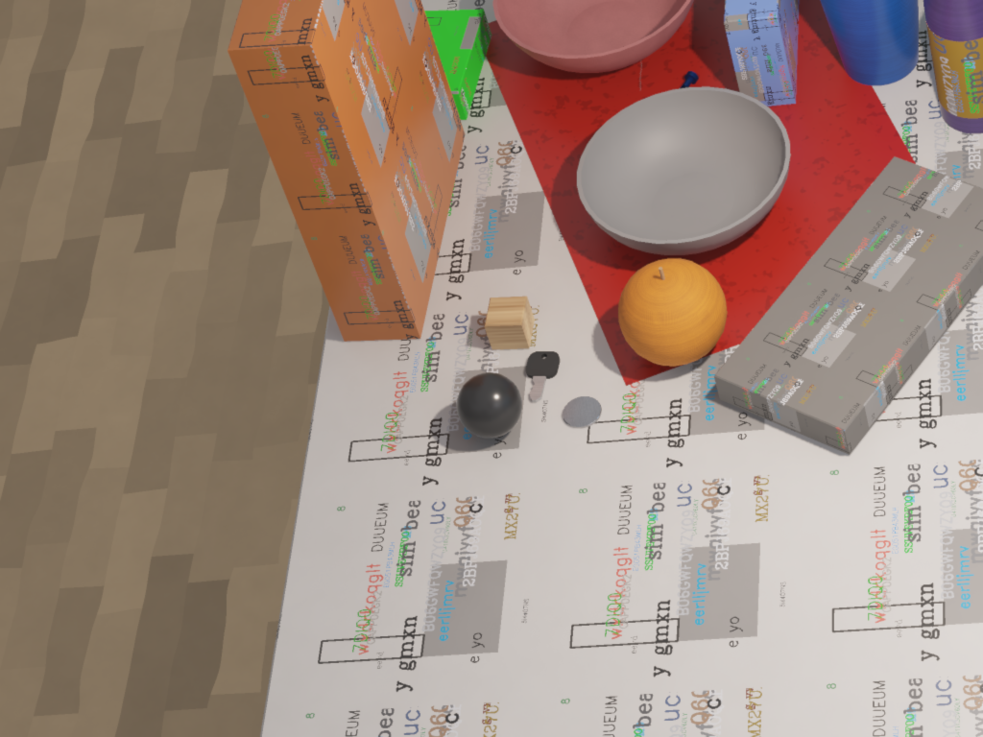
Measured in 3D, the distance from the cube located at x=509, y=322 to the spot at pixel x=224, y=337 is 1.4 meters.
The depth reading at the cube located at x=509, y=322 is 2.0 meters.
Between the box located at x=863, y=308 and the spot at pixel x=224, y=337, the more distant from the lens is the spot at pixel x=224, y=337.
